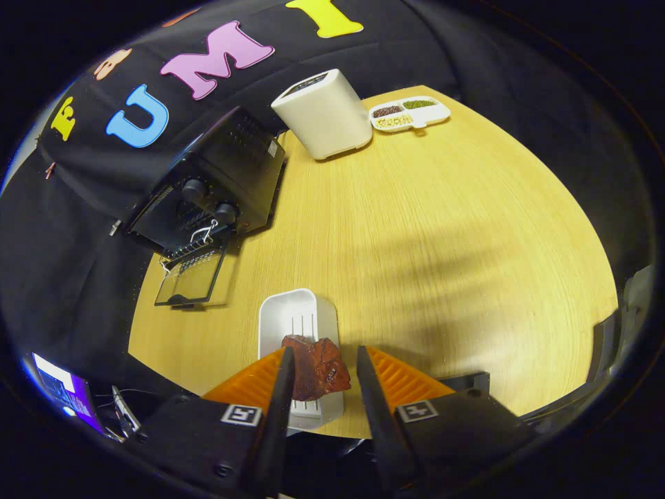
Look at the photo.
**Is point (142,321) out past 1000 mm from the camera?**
no

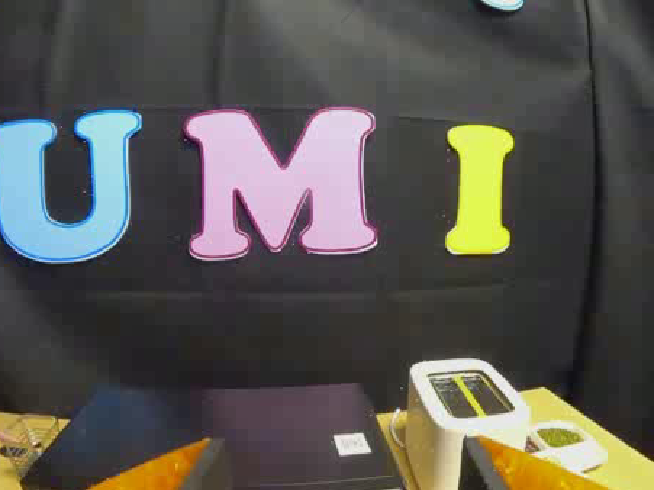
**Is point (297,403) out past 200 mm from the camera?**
yes

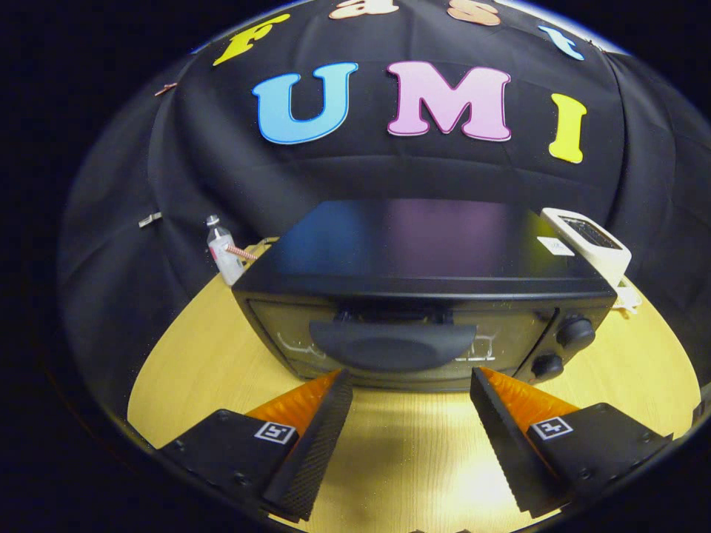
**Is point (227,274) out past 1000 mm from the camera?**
no

